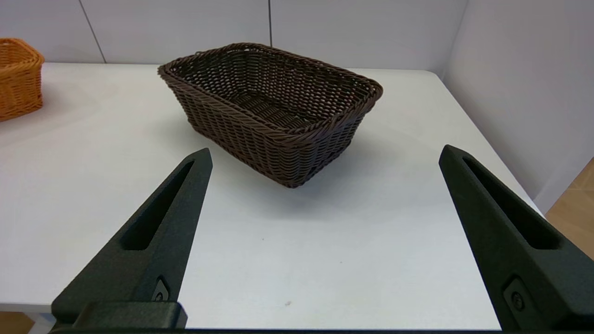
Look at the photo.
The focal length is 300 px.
(1) How far from the camera would you say the point at (84, 144) is?
Solution: 45.3 cm
(2) How far from the camera would you say the point at (389, 100) is?
Solution: 56.8 cm
(3) How far from the camera would you say the point at (491, 29) is?
Solution: 52.4 cm
(4) How far from the camera would you say the point at (511, 66) is?
Solution: 47.0 cm
(5) How far from the camera would you say the point at (81, 230) is?
Solution: 31.9 cm
(6) How far from the camera would you say the point at (468, 14) is?
Solution: 59.8 cm
(7) What is the distance between the camera and the point at (376, 165)?
Solution: 40.6 cm
